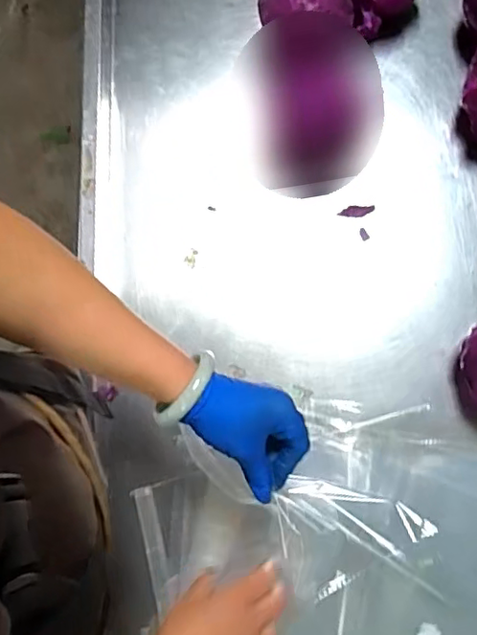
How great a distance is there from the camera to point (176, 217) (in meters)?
0.70

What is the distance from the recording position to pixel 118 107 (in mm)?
746

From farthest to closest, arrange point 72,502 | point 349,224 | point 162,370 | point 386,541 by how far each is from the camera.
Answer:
point 349,224, point 386,541, point 162,370, point 72,502

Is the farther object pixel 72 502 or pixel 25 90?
pixel 25 90

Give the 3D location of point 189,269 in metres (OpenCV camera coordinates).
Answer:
(-0.055, -0.057, 0.691)

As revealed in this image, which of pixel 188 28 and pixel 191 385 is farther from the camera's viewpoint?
pixel 188 28

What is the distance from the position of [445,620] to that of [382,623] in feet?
0.22

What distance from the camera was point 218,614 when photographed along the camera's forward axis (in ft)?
1.55

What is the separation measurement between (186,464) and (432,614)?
30.2 cm

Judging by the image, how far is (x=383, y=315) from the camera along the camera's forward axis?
2.183ft

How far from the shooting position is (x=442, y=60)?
0.71 metres

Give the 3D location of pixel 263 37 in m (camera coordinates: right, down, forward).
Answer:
(0.031, -0.326, 0.665)

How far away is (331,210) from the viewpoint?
2.266 ft

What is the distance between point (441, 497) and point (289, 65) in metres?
0.52

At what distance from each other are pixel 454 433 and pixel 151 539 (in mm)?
347

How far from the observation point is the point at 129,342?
17.74 inches

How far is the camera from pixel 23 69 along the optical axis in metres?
1.61

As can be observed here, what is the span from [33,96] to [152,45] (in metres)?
0.96

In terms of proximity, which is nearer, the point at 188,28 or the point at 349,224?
the point at 349,224

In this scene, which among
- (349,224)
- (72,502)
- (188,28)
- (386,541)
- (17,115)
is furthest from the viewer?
(17,115)

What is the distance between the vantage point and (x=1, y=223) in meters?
0.41

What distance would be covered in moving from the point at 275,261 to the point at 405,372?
201 mm

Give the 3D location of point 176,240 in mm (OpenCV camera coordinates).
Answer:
(-70, -92, 696)
